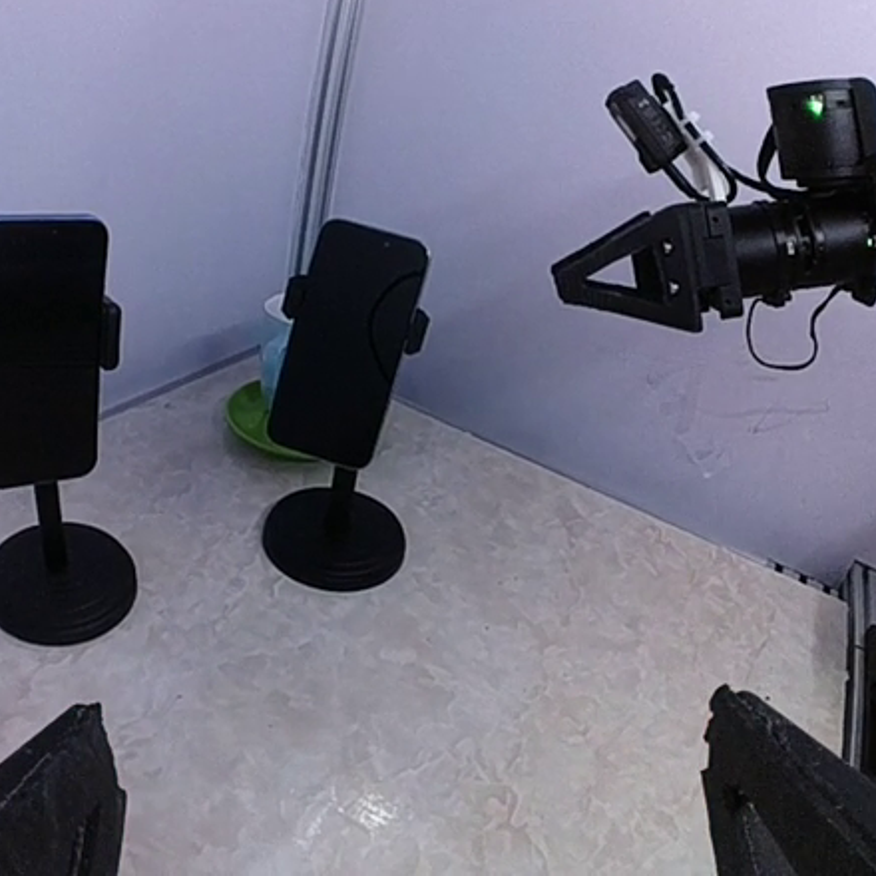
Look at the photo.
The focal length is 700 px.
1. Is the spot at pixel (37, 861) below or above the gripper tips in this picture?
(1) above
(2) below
(2)
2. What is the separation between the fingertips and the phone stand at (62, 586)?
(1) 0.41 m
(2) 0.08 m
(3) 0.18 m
(1)
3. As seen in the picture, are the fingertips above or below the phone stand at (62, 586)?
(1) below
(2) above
(1)
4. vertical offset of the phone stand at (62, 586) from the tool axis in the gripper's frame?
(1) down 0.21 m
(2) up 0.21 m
(1)
